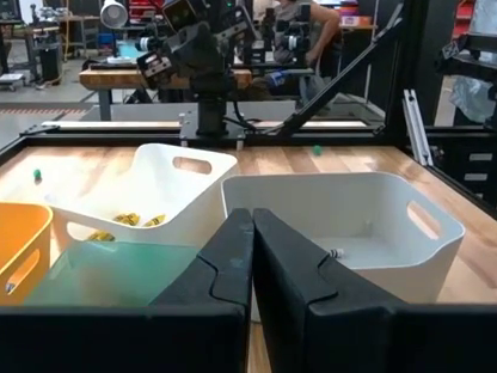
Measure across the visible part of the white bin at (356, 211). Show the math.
Actual size ≈ 18.0 cm
Edge pixels: (275, 175), (451, 263)
Size in the image = sqrt((451 - 275)^2 + (263 - 175)^2) = 197 px
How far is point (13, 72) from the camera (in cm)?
524.6
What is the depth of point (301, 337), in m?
0.065
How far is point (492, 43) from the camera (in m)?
0.703
